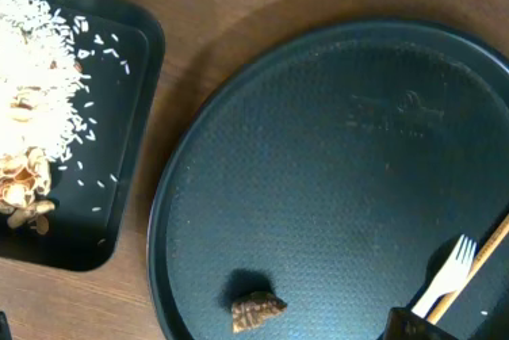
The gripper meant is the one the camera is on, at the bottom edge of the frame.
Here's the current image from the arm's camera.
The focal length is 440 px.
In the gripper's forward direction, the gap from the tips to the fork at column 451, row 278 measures 244 millimetres.
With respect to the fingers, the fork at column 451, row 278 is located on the right.
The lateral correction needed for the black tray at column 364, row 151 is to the right.
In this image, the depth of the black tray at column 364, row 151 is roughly 362 millimetres.
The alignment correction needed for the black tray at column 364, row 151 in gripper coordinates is 135 millimetres to the right and 67 millimetres down.
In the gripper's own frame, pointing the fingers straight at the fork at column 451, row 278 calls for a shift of 226 millimetres to the right and 182 millimetres down.
